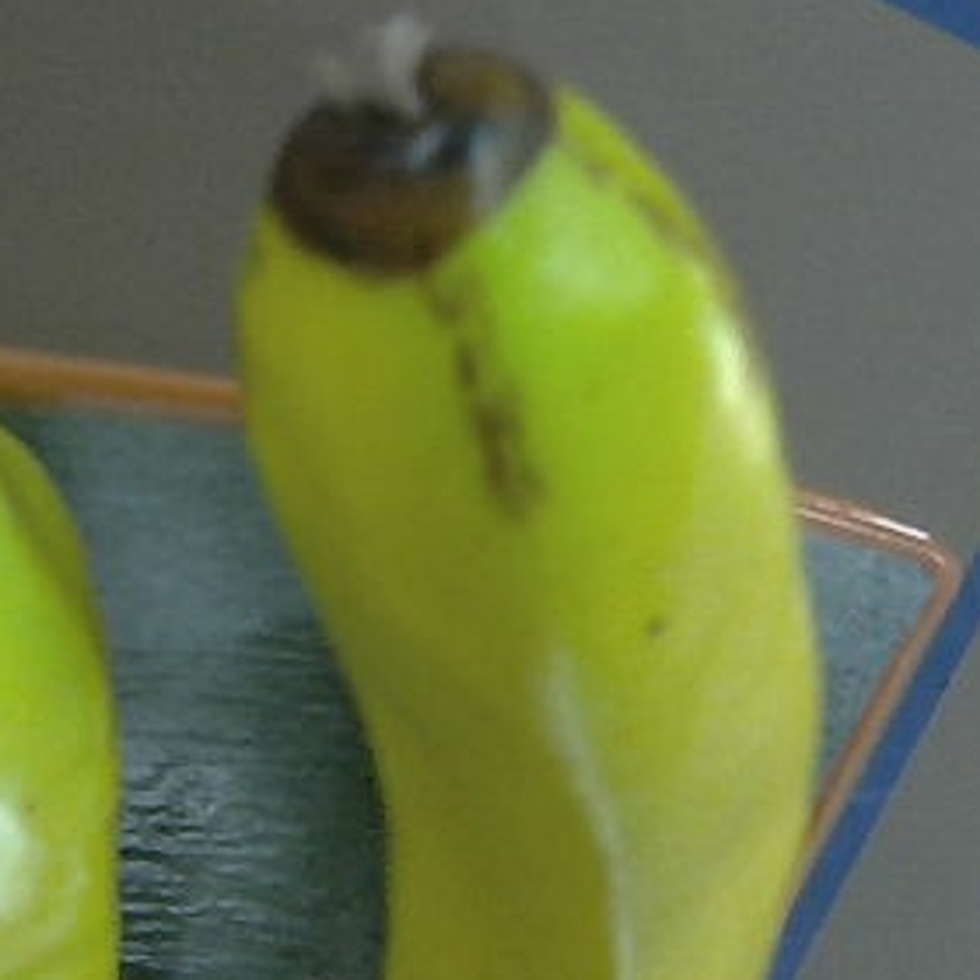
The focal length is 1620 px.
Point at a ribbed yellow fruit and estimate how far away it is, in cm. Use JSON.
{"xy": [519, 449], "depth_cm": 11.1}
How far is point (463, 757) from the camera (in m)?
0.118
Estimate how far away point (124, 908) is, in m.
0.185
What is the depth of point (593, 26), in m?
0.222
